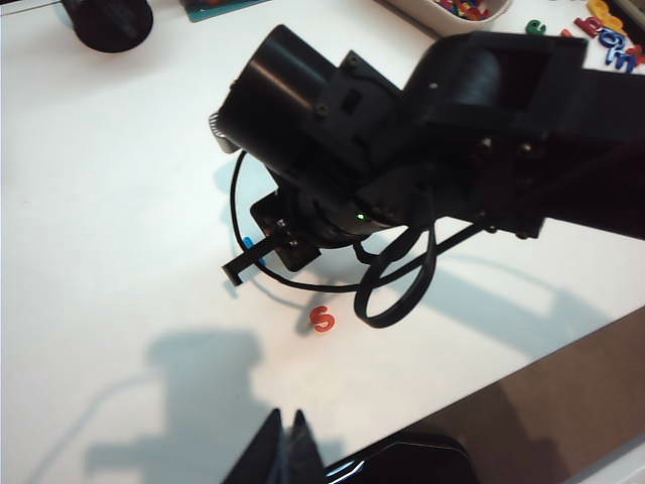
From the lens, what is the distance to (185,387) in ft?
1.302

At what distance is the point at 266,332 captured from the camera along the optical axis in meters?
0.418

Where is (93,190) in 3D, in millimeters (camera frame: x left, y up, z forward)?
(229, 51, 442)

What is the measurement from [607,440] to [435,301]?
97.6 centimetres

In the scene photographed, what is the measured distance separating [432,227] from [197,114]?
0.365m

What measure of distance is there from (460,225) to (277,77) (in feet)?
1.034

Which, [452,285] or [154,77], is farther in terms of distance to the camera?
[154,77]

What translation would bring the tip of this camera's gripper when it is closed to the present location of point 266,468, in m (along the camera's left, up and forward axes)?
(0.002, -0.001, -0.016)

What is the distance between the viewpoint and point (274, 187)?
461mm

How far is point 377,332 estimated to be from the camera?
42.7 cm

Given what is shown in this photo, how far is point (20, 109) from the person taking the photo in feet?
1.510

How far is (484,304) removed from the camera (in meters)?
0.445

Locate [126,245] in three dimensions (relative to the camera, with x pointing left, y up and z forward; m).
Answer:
(0.191, -0.002, 0.429)

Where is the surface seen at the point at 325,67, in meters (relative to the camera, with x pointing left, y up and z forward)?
(0.003, 0.080, 0.207)

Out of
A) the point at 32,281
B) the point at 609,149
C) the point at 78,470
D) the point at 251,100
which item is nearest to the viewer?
the point at 609,149

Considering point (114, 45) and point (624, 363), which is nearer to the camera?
point (114, 45)

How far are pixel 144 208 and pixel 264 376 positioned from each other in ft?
0.647

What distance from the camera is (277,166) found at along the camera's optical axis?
223 mm

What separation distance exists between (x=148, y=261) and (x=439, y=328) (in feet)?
0.918

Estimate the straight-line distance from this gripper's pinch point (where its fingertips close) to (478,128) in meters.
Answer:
0.110

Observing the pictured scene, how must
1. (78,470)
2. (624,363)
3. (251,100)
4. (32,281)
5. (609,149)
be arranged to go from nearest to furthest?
(609,149) → (251,100) → (78,470) → (32,281) → (624,363)

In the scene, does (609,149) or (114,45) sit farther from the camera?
(114,45)

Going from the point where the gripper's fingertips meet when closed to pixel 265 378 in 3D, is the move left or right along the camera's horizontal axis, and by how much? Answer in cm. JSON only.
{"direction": "left", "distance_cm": 4.9}

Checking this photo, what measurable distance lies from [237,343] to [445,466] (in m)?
0.748

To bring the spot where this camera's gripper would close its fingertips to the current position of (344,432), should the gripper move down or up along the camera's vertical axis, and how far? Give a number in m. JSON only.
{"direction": "down", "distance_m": 0.126}

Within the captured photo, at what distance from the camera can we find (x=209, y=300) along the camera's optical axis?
42.1 centimetres

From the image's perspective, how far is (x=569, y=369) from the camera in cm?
115.5
